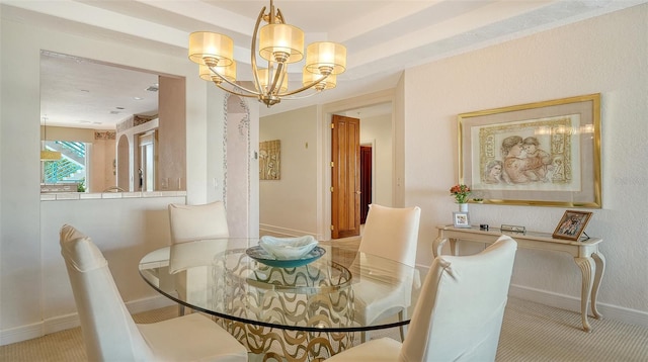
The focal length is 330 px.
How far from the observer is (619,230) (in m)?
2.68

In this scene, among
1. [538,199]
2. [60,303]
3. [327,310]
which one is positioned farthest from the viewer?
[538,199]

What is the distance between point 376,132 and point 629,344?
19.6 feet

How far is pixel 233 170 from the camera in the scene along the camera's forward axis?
455 cm

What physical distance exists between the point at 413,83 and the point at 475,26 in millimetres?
1198

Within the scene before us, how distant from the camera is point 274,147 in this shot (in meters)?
6.82

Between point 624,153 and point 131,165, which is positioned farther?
point 131,165

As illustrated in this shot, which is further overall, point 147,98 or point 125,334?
point 147,98

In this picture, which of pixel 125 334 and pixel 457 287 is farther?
pixel 125 334

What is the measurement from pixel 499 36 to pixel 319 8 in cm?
169

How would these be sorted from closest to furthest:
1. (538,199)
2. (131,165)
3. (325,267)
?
(325,267)
(538,199)
(131,165)

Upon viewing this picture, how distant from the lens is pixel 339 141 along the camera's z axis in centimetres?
602

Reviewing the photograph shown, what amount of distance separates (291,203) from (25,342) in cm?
441

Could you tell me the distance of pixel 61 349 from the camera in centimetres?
226

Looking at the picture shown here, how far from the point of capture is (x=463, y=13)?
283cm

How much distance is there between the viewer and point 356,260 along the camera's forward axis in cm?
221

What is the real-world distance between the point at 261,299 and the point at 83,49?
2.59m

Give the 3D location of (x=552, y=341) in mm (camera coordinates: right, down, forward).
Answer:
(1626, 1143, 2385)

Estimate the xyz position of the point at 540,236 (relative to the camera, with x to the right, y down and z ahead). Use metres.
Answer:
(1.83, 0.47, 2.83)

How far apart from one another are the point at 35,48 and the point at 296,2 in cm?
202

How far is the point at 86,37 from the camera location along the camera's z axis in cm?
272

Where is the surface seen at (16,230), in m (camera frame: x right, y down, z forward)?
(-2.20, 0.35, 2.40)

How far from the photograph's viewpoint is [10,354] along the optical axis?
2.21m
